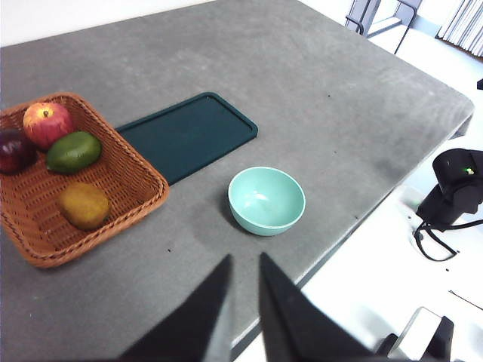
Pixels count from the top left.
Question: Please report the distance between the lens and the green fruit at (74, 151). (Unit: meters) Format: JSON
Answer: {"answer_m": 0.51}

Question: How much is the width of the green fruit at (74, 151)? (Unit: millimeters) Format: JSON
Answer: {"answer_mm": 54}

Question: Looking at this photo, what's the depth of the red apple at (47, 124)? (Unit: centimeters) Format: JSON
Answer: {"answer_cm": 52}

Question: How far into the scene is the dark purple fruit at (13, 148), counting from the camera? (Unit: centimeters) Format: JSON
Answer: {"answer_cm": 50}

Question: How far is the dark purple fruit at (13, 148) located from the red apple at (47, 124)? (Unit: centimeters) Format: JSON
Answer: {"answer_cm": 6}

